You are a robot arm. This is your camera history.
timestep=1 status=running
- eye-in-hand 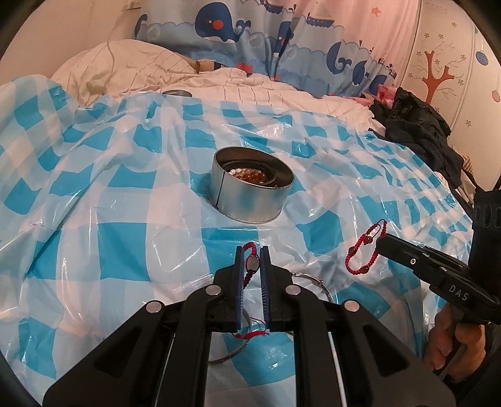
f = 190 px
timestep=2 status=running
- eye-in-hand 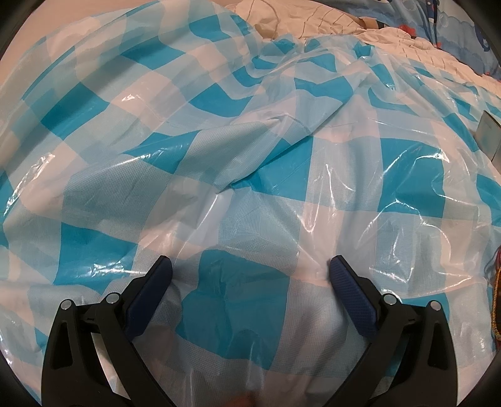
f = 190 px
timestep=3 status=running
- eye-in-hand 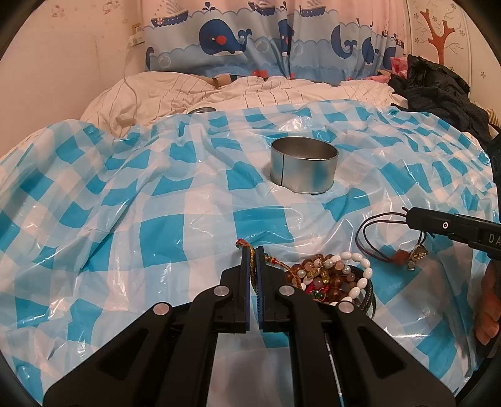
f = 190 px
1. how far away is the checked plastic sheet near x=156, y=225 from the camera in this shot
20.5 centimetres
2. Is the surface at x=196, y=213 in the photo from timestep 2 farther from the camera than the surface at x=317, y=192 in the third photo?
no
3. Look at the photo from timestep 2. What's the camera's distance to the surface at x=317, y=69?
17.4 centimetres
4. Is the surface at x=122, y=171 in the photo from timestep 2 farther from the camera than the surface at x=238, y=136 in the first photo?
no
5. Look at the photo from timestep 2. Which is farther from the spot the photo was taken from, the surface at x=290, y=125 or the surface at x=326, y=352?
the surface at x=290, y=125
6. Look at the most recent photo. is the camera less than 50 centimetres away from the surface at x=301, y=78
no
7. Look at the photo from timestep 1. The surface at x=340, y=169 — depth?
33.4 centimetres
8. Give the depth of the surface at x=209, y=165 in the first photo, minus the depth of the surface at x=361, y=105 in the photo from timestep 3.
-20.6 centimetres
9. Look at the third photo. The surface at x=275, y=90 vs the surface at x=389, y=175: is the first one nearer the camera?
no
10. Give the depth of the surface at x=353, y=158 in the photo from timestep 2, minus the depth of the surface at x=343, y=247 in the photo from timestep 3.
-6.3 centimetres
